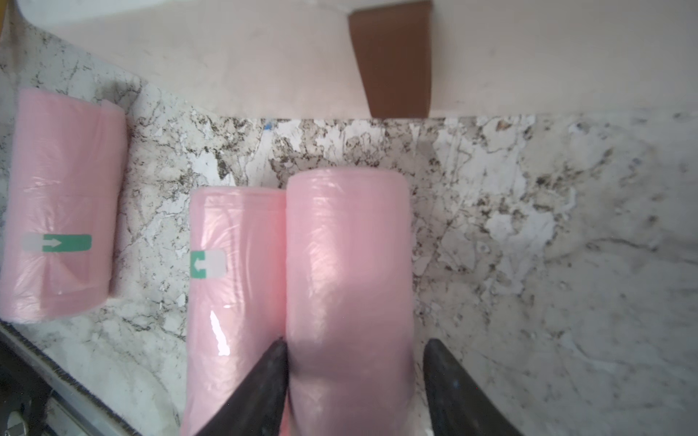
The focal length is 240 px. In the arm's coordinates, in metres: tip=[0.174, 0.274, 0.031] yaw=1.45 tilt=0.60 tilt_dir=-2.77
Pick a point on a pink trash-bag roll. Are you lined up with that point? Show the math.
Pink trash-bag roll: at (350, 327)
Spot straight below the gripper: (352, 356)
Offset right in the image ~ 0.005 m
Offset up in the image ~ 0.017 m
Image right, in the arm's axes = (cos(yaw), sin(yaw)) = (cos(1.45), sin(1.45)) = (0.121, 0.993)
Image up, in the arm's axes = (-sin(yaw), cos(yaw)) = (-0.993, 0.121)
Move = offset right * image right + offset up * image up = 0.005 * (0.121, 0.993) + 0.017 * (-0.993, 0.121) = (-0.016, 0.007) m
New position = tip + move = (0.174, 0.274) + (-0.016, 0.007) = (0.158, 0.281) m
Length of the move = sqrt((-0.016)**2 + 0.007**2) = 0.017 m
Lined up (within 0.02 m)? 0.017 < 0.02, so yes
